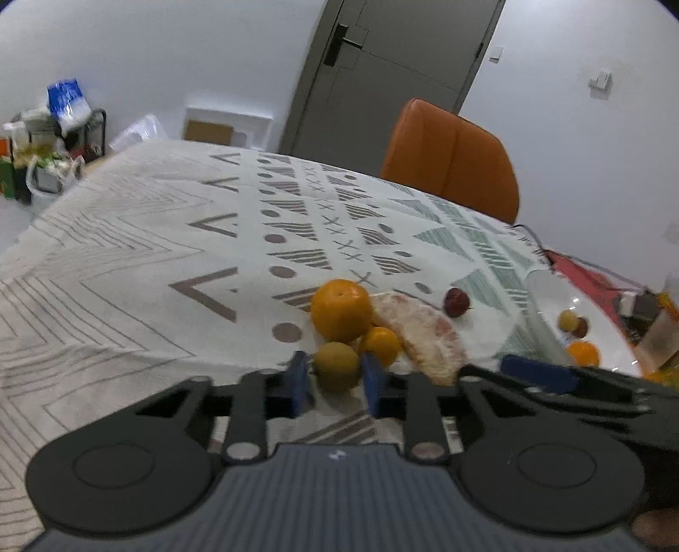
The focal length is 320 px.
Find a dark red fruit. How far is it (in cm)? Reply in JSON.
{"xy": [456, 303], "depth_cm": 25.3}
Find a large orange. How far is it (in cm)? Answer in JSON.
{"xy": [340, 305], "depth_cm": 18.3}
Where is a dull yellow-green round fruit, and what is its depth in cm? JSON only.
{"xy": [335, 361], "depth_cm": 15.4}
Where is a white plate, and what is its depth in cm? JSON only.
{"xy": [552, 294], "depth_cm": 32.8}
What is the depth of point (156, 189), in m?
0.27
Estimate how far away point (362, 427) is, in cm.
15.7
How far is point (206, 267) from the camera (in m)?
0.20
